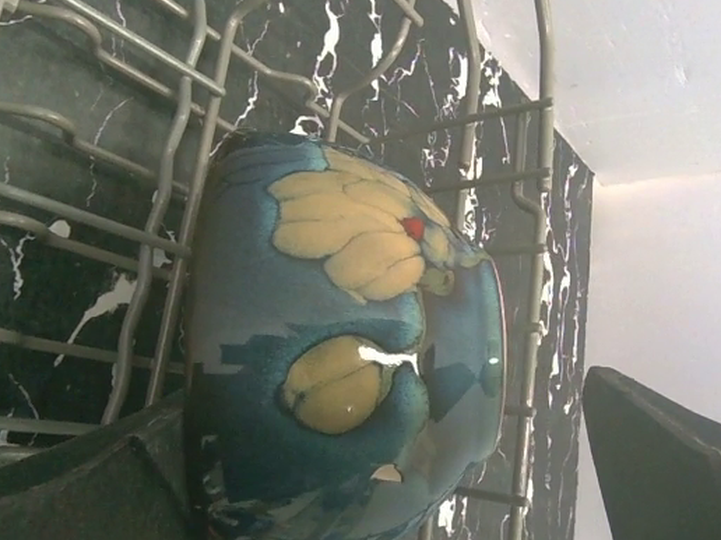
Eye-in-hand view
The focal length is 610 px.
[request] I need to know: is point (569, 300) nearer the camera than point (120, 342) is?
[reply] Nope
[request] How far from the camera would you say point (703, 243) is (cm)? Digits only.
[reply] 53.5
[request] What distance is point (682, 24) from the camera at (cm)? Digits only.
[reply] 36.8
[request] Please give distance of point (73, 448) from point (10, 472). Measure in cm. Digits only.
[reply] 1.1
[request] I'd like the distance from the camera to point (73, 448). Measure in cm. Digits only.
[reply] 9.7
